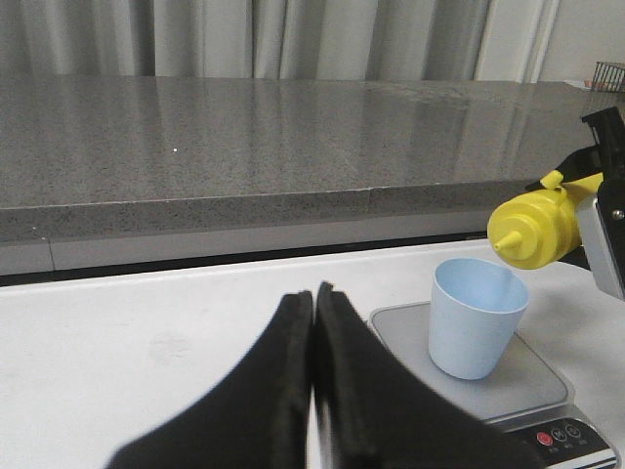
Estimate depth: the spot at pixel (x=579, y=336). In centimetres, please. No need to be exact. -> Maybe 52 centimetres.
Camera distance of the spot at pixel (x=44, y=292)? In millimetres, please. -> I'd estimate 521 millimetres.
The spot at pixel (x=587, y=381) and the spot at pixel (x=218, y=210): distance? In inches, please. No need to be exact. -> Estimated: 16 inches.
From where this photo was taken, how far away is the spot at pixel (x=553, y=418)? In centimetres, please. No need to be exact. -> I'd say 39 centimetres.
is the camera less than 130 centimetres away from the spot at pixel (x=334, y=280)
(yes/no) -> yes
